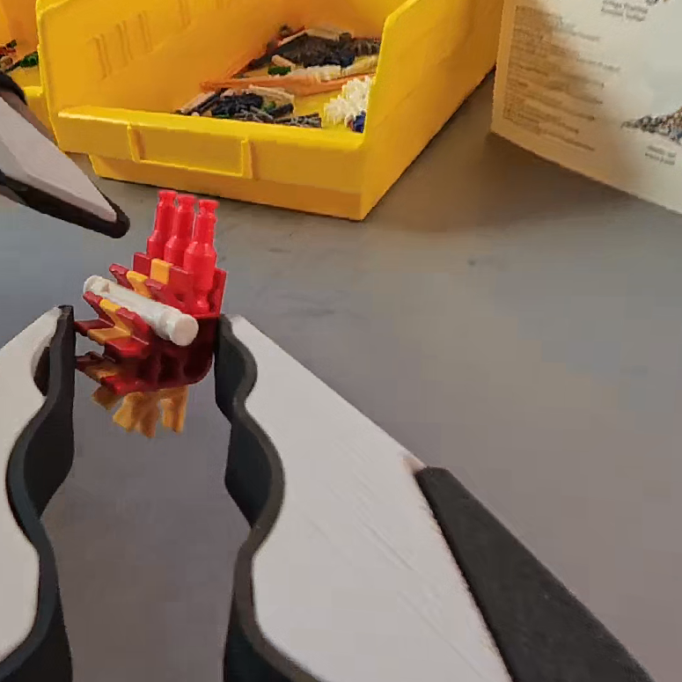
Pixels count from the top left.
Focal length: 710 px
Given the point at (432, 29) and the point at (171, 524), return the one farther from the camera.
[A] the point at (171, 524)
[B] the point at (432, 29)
[B]
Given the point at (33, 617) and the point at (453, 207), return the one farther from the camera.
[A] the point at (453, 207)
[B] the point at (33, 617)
[A]
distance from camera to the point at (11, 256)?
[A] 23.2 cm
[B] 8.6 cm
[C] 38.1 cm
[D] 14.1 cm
[C]
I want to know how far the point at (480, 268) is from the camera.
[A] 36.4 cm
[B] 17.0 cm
[A]
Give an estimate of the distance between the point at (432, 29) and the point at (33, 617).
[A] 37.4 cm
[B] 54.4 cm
[A]
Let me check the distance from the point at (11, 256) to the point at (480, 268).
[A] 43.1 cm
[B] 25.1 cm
[B]
